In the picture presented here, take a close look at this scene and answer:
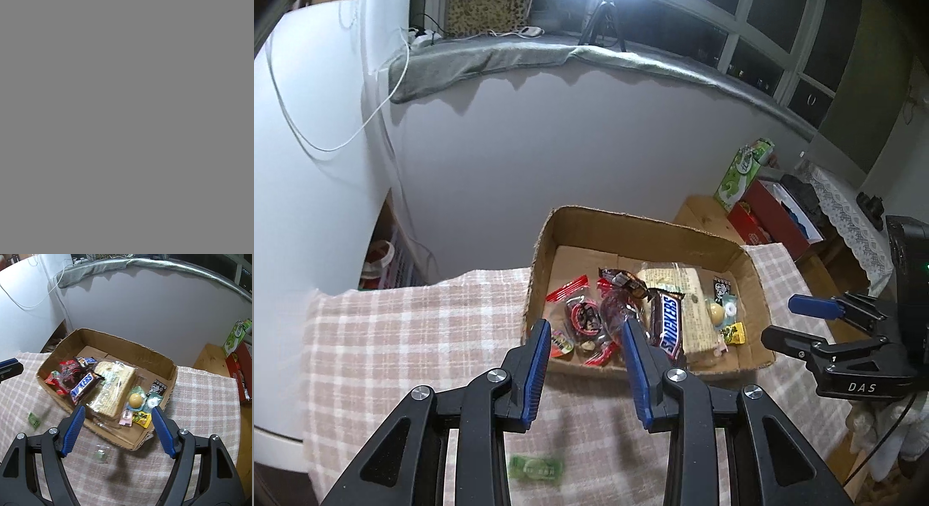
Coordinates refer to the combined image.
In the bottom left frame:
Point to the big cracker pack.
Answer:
(115,388)

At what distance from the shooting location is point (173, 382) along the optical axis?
19.2cm

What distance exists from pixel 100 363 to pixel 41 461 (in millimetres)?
272

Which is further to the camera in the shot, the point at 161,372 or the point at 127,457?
the point at 161,372

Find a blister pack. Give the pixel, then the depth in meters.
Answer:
[135,398], 0.215 meters

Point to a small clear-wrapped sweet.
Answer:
(101, 456)

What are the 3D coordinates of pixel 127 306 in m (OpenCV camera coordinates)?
(0.016, -0.393, 0.554)

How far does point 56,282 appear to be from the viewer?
0.412 metres

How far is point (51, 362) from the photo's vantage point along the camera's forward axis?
0.803ft

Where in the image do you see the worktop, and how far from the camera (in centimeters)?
(203,393), 23.6 centimeters

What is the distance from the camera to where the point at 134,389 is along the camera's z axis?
0.782 ft

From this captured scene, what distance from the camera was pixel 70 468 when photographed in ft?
0.569

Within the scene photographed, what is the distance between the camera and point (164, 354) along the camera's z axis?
0.825 m

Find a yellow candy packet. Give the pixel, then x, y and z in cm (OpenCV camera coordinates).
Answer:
(142, 419), at (2.9, 7.0, 20.6)

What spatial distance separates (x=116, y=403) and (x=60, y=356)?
187mm

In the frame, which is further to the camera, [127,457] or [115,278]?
[115,278]

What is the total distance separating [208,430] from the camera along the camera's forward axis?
19.5cm

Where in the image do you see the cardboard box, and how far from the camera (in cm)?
(128,347), 24.7 cm

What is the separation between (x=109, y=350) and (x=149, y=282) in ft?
1.408

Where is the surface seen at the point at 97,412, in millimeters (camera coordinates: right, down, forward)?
(-49, 56, 197)

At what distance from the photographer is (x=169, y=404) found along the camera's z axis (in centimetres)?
23.3

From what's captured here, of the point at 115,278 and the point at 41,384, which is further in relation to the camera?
the point at 115,278

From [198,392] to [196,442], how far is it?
0.208 meters
